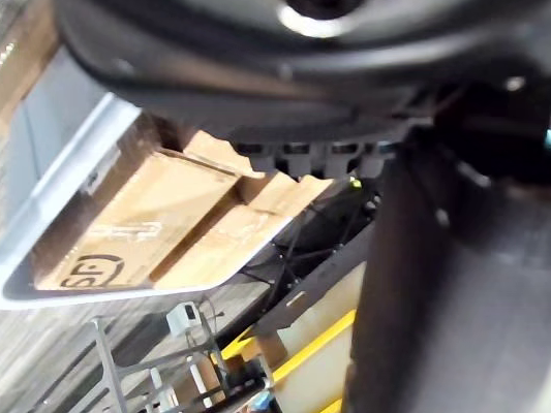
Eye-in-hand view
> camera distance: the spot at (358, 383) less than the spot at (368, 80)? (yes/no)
No.
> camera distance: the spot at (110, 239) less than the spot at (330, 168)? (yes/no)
No.
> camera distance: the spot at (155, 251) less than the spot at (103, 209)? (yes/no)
No.
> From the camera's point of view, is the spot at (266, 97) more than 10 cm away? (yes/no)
No.
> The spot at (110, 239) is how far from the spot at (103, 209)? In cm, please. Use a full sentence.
The estimated distance from the spot at (110, 239) to the spot at (103, 209) is 5.9 cm.
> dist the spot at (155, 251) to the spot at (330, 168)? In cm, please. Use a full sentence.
The distance separating the spot at (155, 251) and the spot at (330, 168) is roughly 44.2 cm.
